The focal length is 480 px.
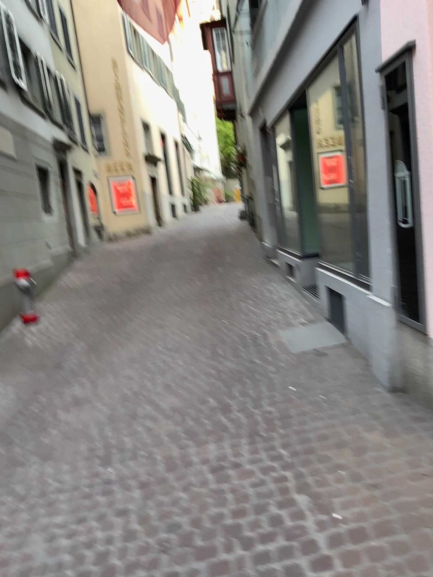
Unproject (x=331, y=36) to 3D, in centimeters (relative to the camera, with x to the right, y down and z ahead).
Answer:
(89, -196, 375)

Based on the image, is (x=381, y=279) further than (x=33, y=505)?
Yes

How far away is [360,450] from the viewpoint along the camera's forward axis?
260 cm

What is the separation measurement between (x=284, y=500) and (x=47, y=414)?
7.63ft

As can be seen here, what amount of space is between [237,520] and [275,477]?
35 centimetres

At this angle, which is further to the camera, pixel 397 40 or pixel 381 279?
pixel 381 279

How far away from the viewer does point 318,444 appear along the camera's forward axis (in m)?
2.75

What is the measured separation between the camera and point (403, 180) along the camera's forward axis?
8.98 ft

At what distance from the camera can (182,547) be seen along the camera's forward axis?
2170 millimetres

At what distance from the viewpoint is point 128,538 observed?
7.53 feet

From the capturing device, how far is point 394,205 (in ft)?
9.44

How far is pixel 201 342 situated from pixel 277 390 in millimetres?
1506

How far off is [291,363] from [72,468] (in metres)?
1.88

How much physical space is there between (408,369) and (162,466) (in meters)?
1.63

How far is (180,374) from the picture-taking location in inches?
165

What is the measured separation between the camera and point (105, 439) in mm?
3318

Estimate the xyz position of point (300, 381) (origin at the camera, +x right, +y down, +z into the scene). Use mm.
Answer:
(624, 712, 3625)

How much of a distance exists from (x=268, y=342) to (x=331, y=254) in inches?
45.6

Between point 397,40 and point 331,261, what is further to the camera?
point 331,261

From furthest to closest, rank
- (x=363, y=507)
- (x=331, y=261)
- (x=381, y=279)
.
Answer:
(x=331, y=261)
(x=381, y=279)
(x=363, y=507)

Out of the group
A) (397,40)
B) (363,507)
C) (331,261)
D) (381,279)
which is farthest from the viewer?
(331,261)

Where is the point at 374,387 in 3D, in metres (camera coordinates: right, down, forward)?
(1.08, 0.69, 3.29)

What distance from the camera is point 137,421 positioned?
3.48 metres
